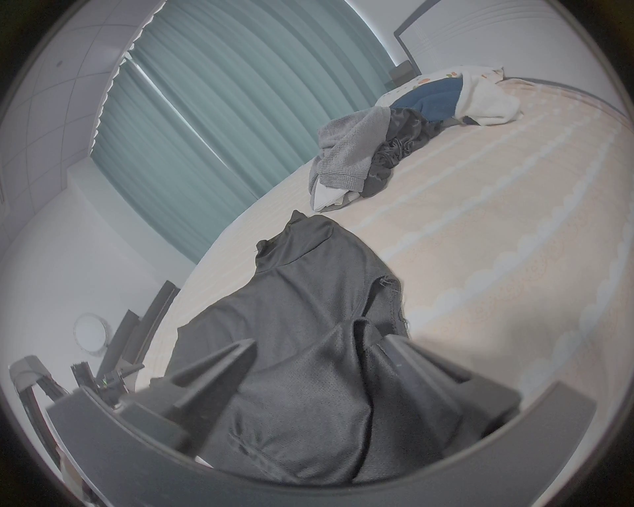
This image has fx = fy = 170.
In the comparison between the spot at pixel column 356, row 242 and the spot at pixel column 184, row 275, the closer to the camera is the spot at pixel column 356, row 242.
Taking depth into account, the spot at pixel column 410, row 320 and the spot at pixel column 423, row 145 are 35 centimetres apart.
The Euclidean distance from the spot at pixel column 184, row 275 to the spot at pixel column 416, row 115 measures 289 centimetres.
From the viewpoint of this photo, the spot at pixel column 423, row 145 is 28 centimetres away.
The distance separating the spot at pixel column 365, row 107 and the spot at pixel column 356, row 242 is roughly 154 centimetres.
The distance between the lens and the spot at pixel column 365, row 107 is 111 centimetres.
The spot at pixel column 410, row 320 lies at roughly 12 centimetres from the camera.
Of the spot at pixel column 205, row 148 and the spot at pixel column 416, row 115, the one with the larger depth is the spot at pixel column 205, row 148.
